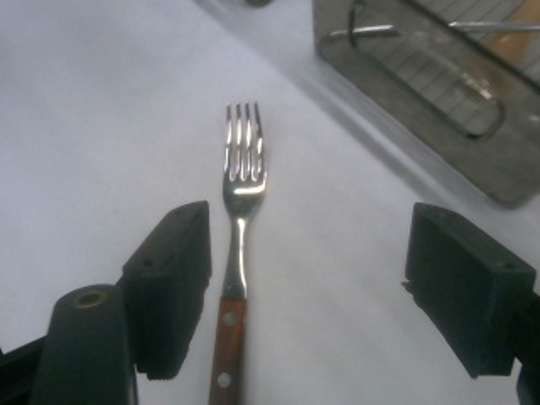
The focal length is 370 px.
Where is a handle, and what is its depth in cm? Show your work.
Pixel: (225, 382)
Edges: (215, 350), (242, 352)
Apparent size = √((242 - 215)² + (352 - 350)²) = 27 px
True size ≈ 1.3 cm
Distance = focal length · true size / apparent size = 370 · 1.3 / 27 = 17.8 cm
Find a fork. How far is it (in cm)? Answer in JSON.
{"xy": [245, 167], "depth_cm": 21.1}
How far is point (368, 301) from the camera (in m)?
0.179
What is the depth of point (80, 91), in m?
0.244
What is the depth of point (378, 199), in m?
0.196
